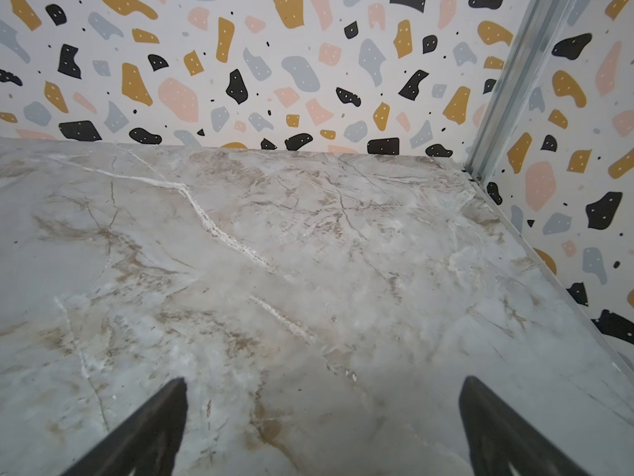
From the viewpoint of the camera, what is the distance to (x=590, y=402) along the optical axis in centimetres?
19.3

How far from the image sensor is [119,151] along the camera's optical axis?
0.422 meters

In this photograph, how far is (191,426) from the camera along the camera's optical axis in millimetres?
174

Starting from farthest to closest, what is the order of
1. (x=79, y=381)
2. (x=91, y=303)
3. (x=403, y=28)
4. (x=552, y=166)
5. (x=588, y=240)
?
(x=403, y=28), (x=552, y=166), (x=588, y=240), (x=91, y=303), (x=79, y=381)

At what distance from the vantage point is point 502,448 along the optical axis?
7.4 centimetres

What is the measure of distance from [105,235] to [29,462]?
18.7cm

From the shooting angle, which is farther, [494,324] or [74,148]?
[74,148]

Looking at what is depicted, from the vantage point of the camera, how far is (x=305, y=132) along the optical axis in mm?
463

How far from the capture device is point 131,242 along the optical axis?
28.7 centimetres

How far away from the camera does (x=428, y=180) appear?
404mm

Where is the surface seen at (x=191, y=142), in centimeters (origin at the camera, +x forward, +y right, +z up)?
(47.1, -20.9, 15.0)

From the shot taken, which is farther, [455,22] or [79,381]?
[455,22]

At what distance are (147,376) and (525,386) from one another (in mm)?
268

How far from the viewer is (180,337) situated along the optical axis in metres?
0.216

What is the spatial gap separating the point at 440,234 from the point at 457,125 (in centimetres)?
23.5

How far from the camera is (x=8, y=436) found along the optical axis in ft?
0.550

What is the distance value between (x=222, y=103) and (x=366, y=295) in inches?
14.26

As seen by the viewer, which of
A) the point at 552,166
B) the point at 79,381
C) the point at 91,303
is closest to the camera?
the point at 79,381

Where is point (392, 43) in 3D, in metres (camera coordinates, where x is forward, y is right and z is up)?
(0.387, 0.107, 0.257)

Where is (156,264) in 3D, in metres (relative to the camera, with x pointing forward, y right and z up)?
(0.268, -0.151, -0.023)

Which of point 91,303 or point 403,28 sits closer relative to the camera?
point 91,303

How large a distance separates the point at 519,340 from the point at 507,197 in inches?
11.10

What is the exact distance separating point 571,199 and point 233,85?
47.8cm
